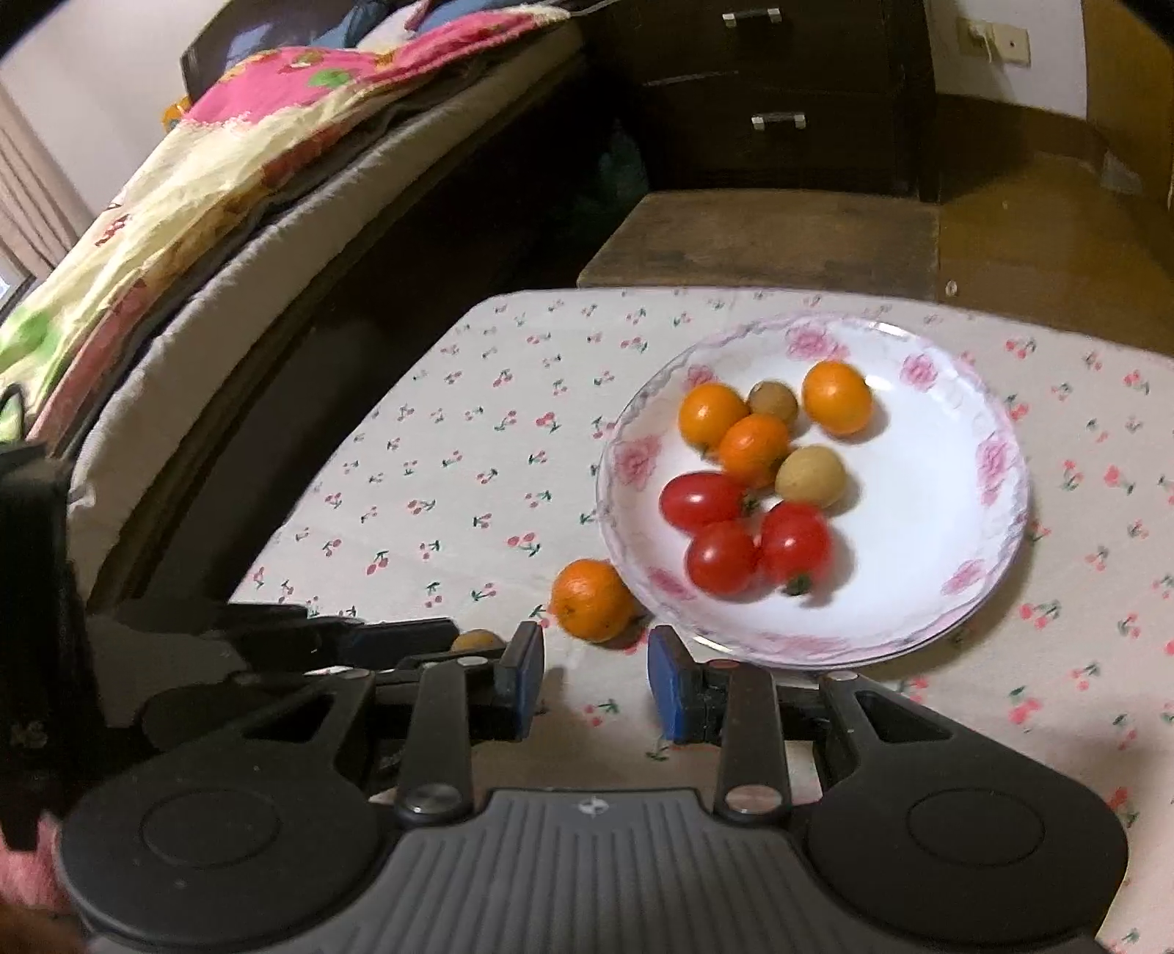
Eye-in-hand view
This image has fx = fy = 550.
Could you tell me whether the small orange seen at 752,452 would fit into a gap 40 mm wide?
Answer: yep
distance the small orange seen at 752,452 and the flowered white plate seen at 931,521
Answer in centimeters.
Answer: 8.4 cm
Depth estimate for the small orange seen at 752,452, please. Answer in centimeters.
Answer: 22.2 cm
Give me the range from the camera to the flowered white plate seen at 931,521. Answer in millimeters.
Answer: 198 mm
